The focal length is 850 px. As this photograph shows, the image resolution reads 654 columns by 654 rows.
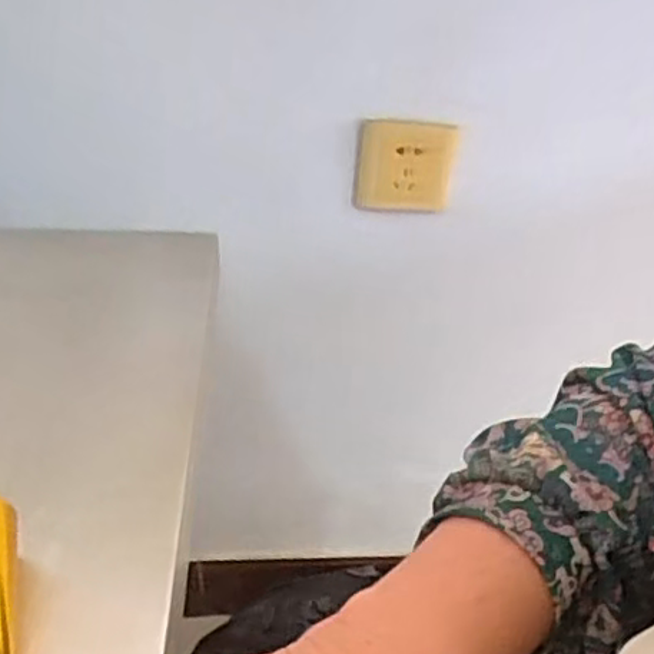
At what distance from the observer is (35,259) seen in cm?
49.7

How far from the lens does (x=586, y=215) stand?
85.7 cm

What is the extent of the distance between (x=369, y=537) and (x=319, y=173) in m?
0.524

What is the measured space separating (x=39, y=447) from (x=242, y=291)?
540mm

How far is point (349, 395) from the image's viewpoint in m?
1.015

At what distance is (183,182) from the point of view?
86.0 cm

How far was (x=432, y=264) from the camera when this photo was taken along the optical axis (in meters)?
0.905

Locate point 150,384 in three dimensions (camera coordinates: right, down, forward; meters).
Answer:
(-0.087, 0.029, 0.431)

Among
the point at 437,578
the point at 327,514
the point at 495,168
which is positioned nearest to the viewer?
the point at 437,578

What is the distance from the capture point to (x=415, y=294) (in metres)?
0.933

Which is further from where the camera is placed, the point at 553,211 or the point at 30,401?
the point at 553,211

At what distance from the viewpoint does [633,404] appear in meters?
0.354

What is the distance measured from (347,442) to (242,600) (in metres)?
0.286

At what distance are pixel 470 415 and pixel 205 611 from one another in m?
0.461

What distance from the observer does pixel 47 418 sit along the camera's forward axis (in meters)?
0.408

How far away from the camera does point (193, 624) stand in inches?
44.64

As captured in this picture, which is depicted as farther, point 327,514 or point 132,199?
point 327,514

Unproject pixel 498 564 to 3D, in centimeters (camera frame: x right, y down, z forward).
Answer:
(6.2, 8.5, 29.6)

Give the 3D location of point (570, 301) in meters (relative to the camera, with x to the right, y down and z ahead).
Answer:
(0.276, -0.029, 0.957)

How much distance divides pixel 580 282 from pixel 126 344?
0.622 m

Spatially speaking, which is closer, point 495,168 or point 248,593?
point 495,168

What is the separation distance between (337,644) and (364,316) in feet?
2.264

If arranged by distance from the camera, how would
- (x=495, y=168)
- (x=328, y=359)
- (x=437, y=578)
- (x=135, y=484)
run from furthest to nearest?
(x=328, y=359)
(x=495, y=168)
(x=135, y=484)
(x=437, y=578)
